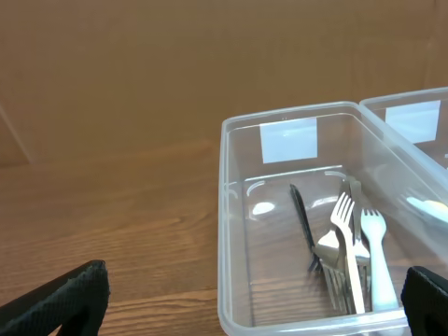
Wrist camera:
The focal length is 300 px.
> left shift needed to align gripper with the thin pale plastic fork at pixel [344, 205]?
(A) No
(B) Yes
A
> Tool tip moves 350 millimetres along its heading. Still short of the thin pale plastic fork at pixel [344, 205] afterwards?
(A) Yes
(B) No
B
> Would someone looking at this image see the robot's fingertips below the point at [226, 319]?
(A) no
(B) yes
A
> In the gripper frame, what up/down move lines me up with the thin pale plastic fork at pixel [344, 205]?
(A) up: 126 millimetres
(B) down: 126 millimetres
B
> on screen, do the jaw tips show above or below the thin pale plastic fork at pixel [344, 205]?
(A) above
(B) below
B
